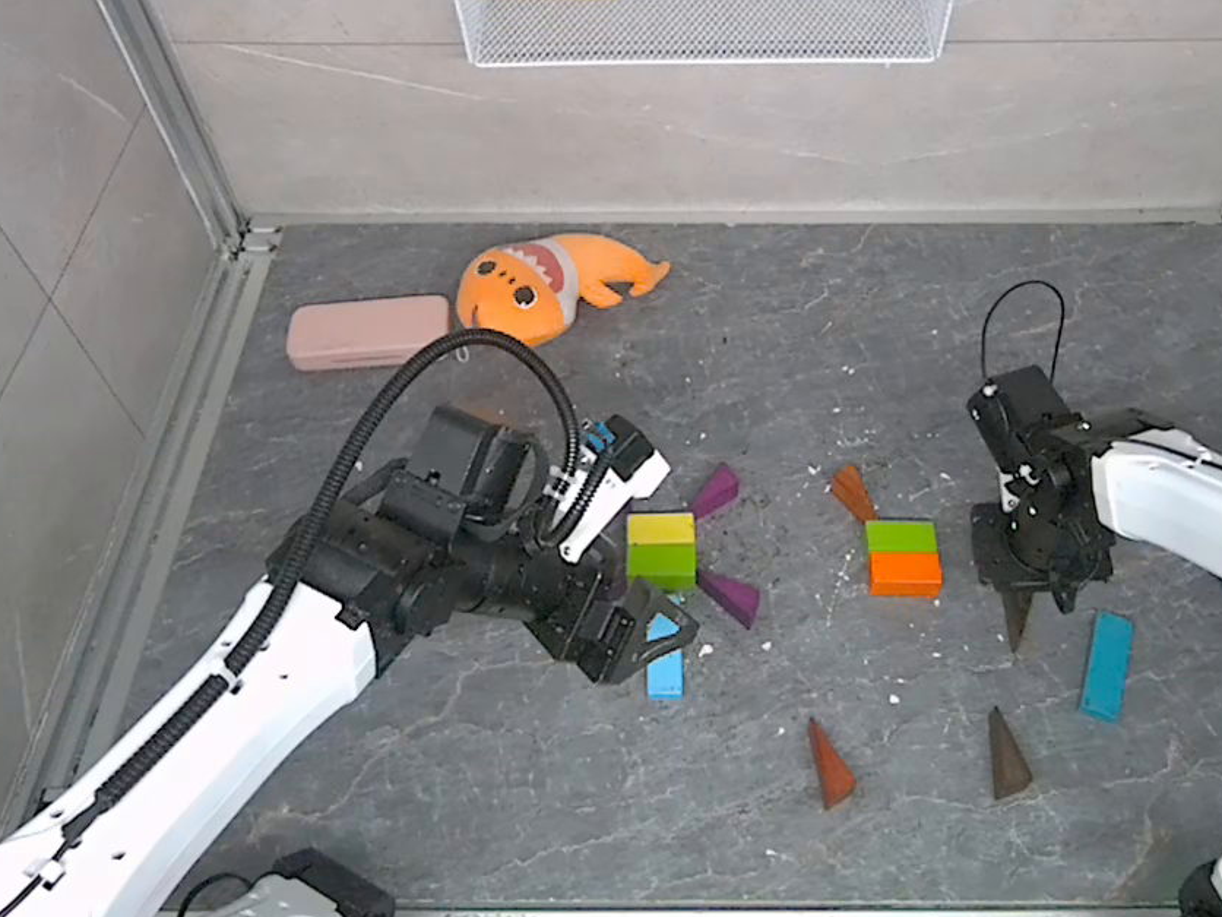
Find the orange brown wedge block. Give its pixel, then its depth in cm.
(847, 486), 99.1 cm
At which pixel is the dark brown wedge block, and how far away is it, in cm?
(1010, 771), 82.0 cm
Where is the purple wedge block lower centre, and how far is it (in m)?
(740, 601), 0.923 m
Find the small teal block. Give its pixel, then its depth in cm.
(1111, 632), 91.0 cm
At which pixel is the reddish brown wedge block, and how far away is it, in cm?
(838, 777), 82.5 cm
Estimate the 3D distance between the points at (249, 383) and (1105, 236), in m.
0.955
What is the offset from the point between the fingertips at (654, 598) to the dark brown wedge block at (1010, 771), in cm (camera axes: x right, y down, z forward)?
27.3, 15.0, 6.5
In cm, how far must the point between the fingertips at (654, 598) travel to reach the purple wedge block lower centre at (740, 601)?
18.9
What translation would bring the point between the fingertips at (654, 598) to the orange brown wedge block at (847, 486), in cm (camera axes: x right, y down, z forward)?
17.3, -4.1, 23.6
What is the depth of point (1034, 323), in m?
1.142
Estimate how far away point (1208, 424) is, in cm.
106.2
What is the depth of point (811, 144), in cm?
119.0
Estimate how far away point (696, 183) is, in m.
1.229
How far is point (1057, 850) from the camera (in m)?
0.810
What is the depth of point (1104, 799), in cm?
83.3
